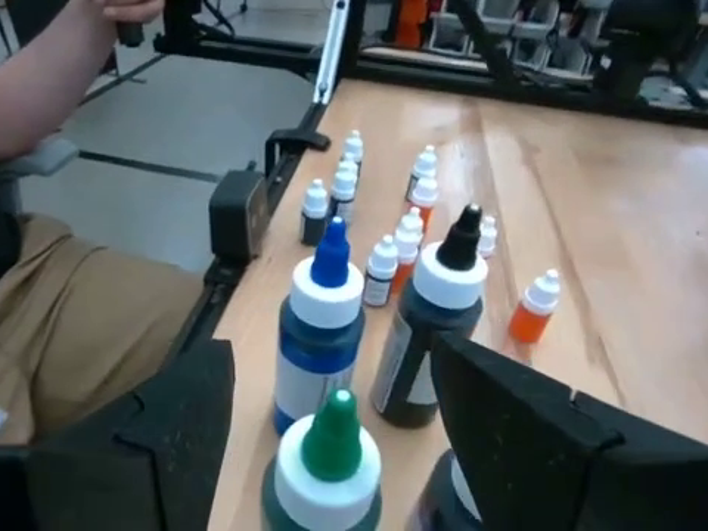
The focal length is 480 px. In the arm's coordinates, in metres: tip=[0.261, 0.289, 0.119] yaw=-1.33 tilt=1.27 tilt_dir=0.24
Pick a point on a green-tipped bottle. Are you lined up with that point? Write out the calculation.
Green-tipped bottle: pixel (320, 496)
Going straight down, the gripper lands at: (325, 426)
Error right in the image ≈ 0.000 m
Error up in the image ≈ -0.010 m
Image right, in the arm's axes = (cos(yaw), sin(yaw)) = (cos(-1.33), sin(-1.33)) = (0.238, -0.971)
Image up, in the arm's axes = (-sin(yaw), cos(yaw)) = (0.971, 0.238)
Move = error right * image right + error up * image up = 0.000 * (0.238, -0.971) + (-0.010) * (0.971, 0.238) = (-0.010, -0.002) m
Target = tip + move = (0.261, 0.289) + (-0.010, -0.002) = (0.251, 0.287) m
Distance to move = sqrt((-0.010)^2 + (-0.002)^2) = 0.010 m
Lined up (within 0.02 m)? 0.010 < 0.02, so yes
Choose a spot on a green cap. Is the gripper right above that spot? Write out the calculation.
Green cap: pixel (331, 441)
Going straight down, the gripper lands at: (325, 426)
Error right in the image ≈ 0.001 m
Error up in the image ≈ -0.002 m
Image right, in the arm's axes = (cos(yaw), sin(yaw)) = (cos(-1.33), sin(-1.33)) = (0.238, -0.971)
Image up, in the arm's axes = (-sin(yaw), cos(yaw)) = (0.971, 0.238)
Move = error right * image right + error up * image up = 0.001 * (0.238, -0.971) + (-0.002) * (0.971, 0.238) = (-0.002, -0.001) m
Target = tip + move = (0.261, 0.289) + (-0.002, -0.001) = (0.259, 0.288) m
Distance to move = sqrt((-0.002)^2 + (-0.001)^2) = 0.002 m
Lined up (within 0.02 m)? 0.002 < 0.02, so yes
